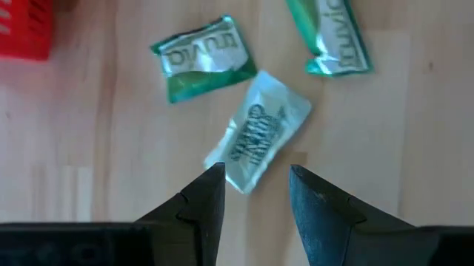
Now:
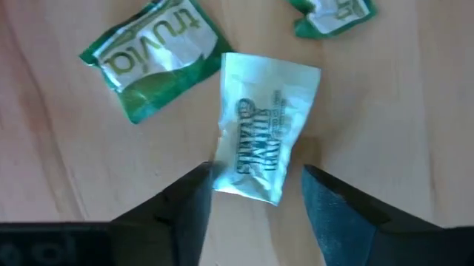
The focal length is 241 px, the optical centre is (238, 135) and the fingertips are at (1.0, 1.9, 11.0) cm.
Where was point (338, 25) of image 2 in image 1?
[338, 70]
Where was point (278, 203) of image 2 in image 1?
[249, 193]
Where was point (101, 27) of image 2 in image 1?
[171, 32]
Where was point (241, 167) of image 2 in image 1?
[234, 153]
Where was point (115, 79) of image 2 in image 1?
[168, 67]
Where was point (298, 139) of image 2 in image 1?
[283, 146]
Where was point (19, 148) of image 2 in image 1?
[88, 99]
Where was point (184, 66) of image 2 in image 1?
[218, 71]
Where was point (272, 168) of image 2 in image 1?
[256, 162]
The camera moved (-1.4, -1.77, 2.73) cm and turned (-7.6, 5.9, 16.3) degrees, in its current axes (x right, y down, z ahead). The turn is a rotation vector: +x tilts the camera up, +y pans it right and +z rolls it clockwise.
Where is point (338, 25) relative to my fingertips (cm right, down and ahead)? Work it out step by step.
Match in image 1: (338, 70)
Lens distortion: small
With the camera's turn undone = (338, 70) rotated by (7.6, -5.9, -16.3) degrees = (288, 14)
Disparity in x = 288 − 338 = -50 px
Pixels from centre = 288 − 238 = 50 px
Depth = (focal length × move right − pixels from centre × move ahead) / disparity = (241 × (-1.4) − 50 × 2.73) / (-50) = (-337.4 − 136.5) / (-50) = -473.9 / (-50) = 9.5 cm
Right of the camera = (x − centre x) × depth / focal length = (338 − 238) × 9.5 / 241 = 3.9 cm
Down from the camera = (y − centre y) × depth / focal length = (25 − 135) × 9.5 / 241 = -4.3 cm
From the fingertips = (right, down, depth) − fingertips = (3.9, -4.3, 9.5) − (1.0, 1.9, 11.0) = (2.9, -6.2, -1.5) cm
Between the fingers? no
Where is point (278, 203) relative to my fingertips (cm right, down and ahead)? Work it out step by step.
Match in image 1: (249, 193)
Lens distortion: small
With the camera's turn undone = (249, 193) rotated by (7.6, -5.9, -16.3) degrees = (235, 159)
Disparity in y = 159 − 203 = -44 px
Pixels from centre = 159 − 135 = 24 px
Depth = (focal length × move down − pixels from centre × move ahead) / disparity = (241 × (-1.77) − 24 × 2.73) / (-44) = (-426.57 − 65.52) / (-44) = -492.09 / (-44) = 11.2 cm
Right of the camera = (x − centre x) × depth / focal length = (278 − 238) × 11.2 / 241 = 1.9 cm
Down from the camera = (y − centre y) × depth / focal length = (203 − 135) × 11.2 / 241 = 3.2 cm
From the fingertips = (right, down, depth) − fingertips = (1.9, 3.2, 11.2) − (1.0, 1.9, 11.0) = (0.9, 1.3, 0.2) cm
Between the fingers? maybe
